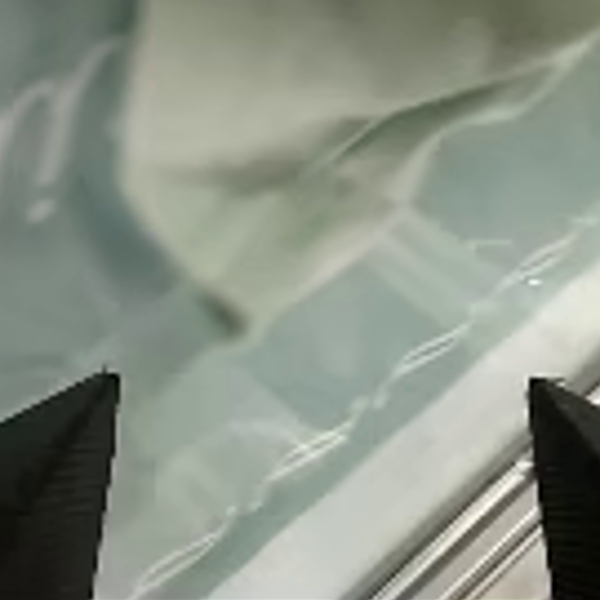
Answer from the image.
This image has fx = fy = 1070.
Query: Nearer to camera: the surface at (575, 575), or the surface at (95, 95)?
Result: The surface at (575, 575)
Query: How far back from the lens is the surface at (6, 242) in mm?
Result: 151 mm
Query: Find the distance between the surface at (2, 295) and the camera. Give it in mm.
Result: 156 mm
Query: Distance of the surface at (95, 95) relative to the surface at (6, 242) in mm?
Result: 24 mm
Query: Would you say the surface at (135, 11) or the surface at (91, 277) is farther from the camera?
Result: The surface at (91, 277)
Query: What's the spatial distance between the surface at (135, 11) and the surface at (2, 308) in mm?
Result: 48 mm
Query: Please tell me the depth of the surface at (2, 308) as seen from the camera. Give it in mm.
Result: 158 mm
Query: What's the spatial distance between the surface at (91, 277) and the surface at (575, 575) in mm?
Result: 94 mm
